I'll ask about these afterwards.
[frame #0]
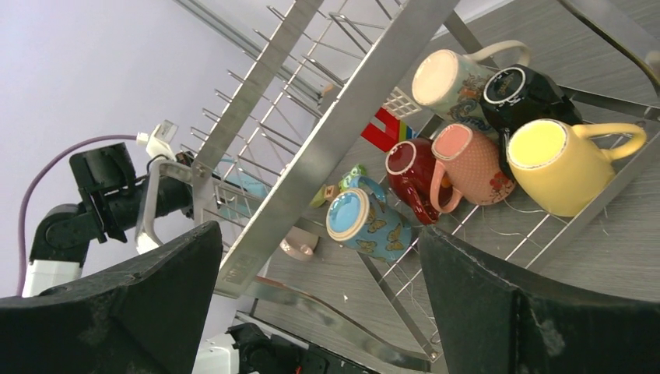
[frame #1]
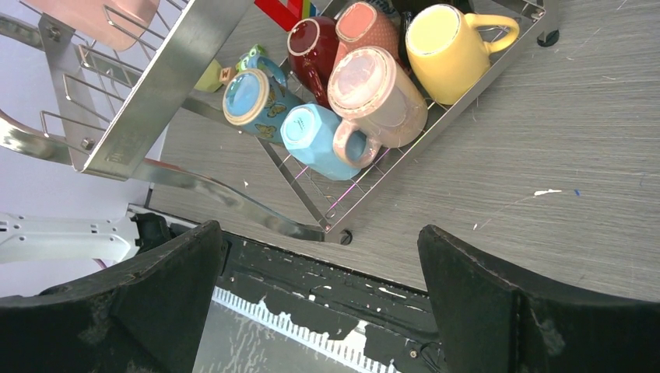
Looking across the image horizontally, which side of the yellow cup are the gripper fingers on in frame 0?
left
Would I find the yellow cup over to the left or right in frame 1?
right
